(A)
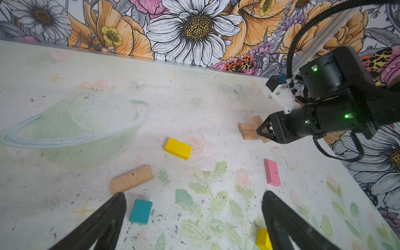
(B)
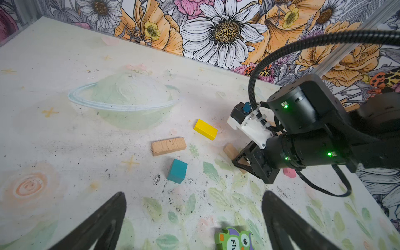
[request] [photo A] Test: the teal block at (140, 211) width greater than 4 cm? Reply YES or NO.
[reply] NO
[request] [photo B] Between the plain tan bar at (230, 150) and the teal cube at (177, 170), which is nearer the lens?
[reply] the teal cube
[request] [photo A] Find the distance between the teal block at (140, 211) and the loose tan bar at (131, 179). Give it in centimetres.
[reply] approximately 6.0 cm
